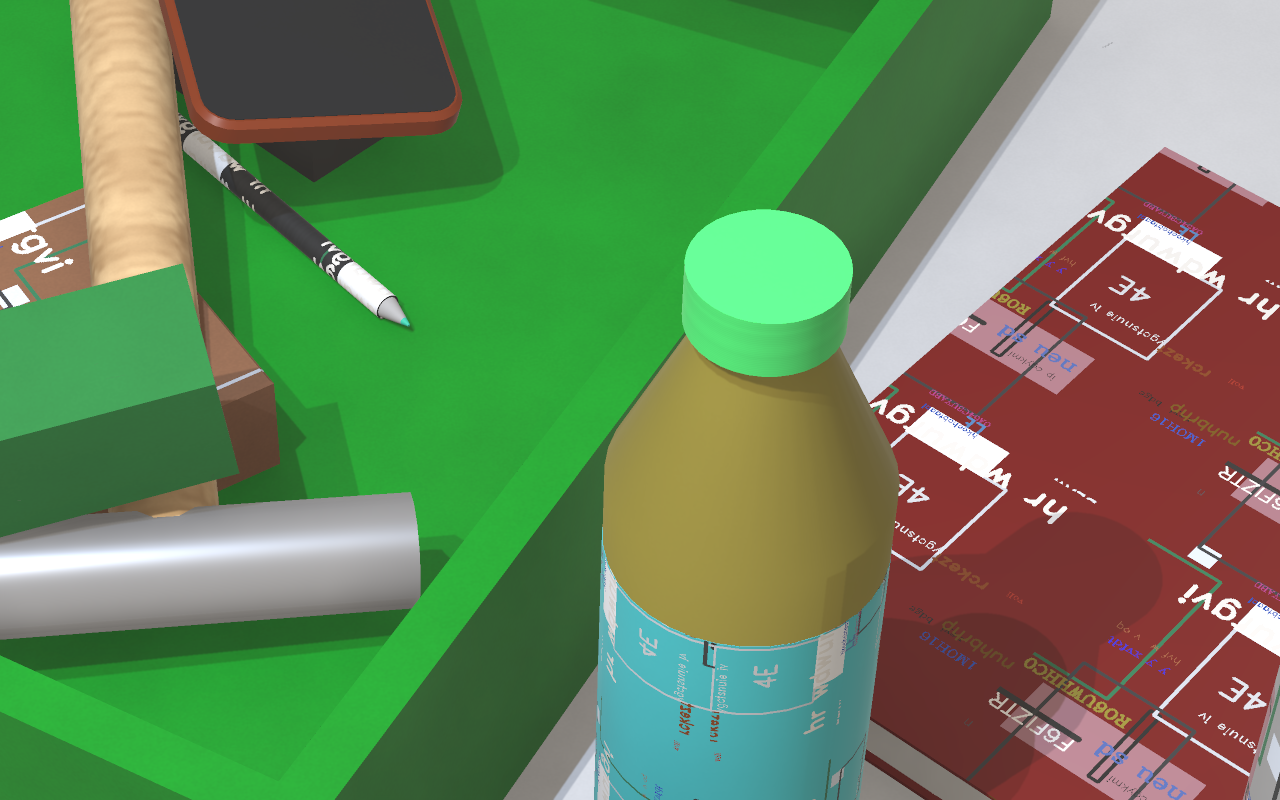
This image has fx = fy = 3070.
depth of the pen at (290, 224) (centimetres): 79.9
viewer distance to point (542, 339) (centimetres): 78.1
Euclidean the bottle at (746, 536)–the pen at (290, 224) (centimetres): 27.2
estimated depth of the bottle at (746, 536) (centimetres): 56.1
